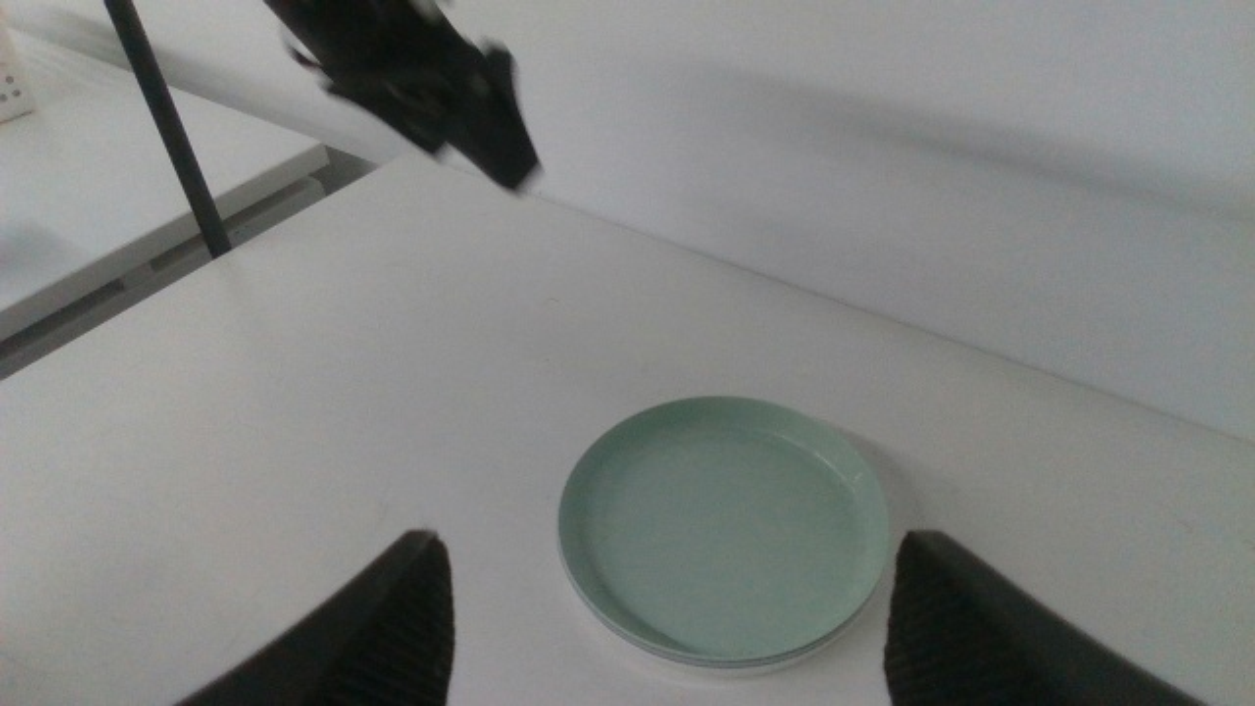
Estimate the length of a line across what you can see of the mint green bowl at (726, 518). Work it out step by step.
True size ≈ 18.5 cm
Edges: (559, 533), (887, 533)
Size in pixels = 887 - 559 = 328 px
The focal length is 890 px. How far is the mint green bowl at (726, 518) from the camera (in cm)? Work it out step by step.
Depth = focal length * true size / size in pixels = 890 * 18.5 / 328 = 50.2 cm
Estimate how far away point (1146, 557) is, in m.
0.494
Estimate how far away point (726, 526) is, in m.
0.517
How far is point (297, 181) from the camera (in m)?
0.958
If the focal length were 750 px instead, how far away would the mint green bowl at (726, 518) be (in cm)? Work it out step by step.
Depth = focal length * true size / size in pixels = 750 * 18.5 / 328 = 42.3 cm
